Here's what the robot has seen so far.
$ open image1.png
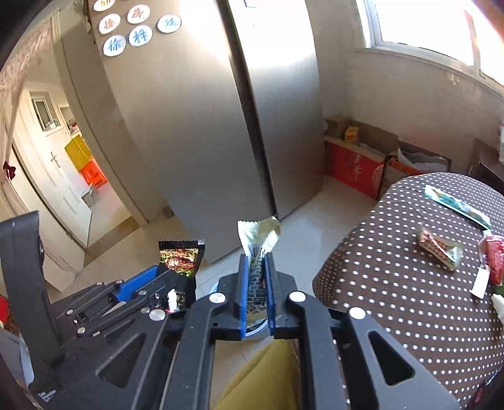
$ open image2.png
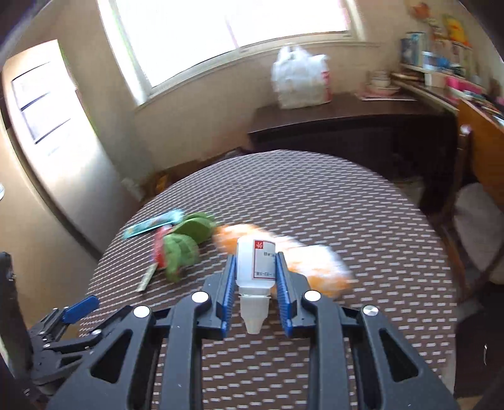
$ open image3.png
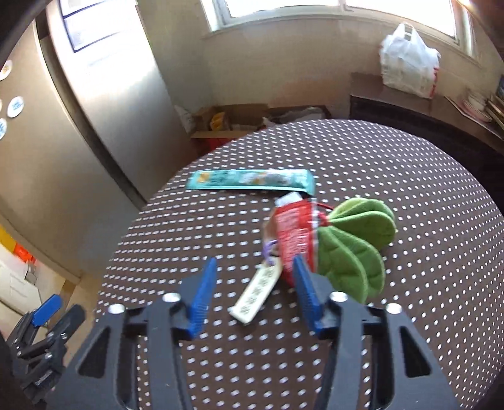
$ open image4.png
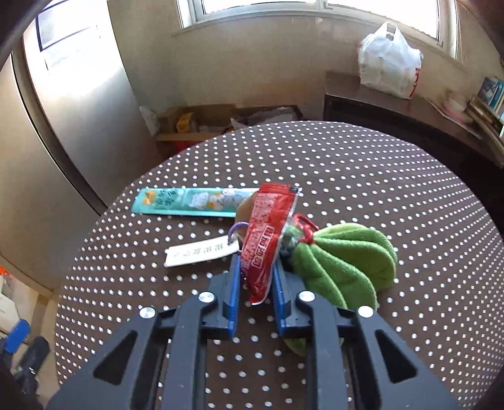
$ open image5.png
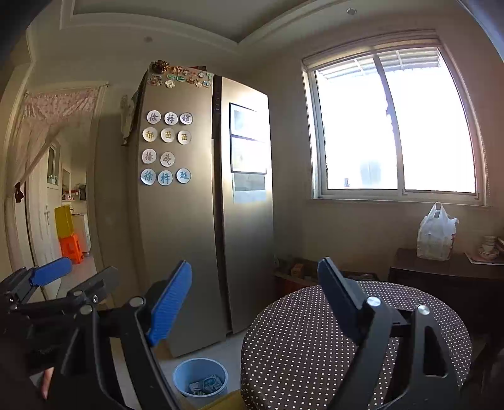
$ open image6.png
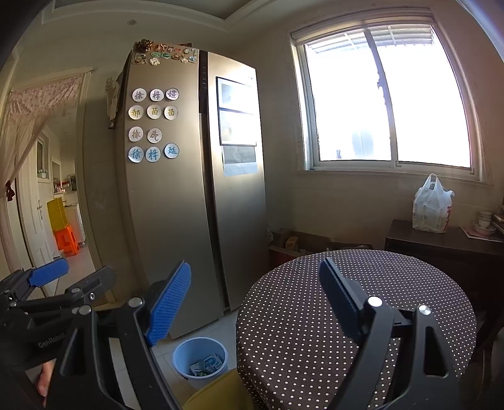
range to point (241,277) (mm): 1316
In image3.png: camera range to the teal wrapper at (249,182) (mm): 214
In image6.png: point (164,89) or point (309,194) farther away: point (309,194)
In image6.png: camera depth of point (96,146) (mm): 1086
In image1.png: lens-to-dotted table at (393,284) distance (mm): 146
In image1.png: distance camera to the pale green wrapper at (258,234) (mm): 139
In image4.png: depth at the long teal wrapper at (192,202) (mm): 168
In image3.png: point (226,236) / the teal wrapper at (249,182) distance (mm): 67
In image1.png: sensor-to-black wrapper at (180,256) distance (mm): 190
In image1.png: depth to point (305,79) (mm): 753
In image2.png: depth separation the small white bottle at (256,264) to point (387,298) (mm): 32
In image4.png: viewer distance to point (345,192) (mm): 164
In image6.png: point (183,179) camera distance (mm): 950
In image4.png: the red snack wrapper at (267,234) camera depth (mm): 109
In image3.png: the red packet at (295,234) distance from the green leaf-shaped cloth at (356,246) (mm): 48
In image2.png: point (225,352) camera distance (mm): 152
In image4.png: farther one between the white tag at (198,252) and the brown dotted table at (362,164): brown dotted table
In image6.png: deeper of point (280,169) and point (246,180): point (280,169)
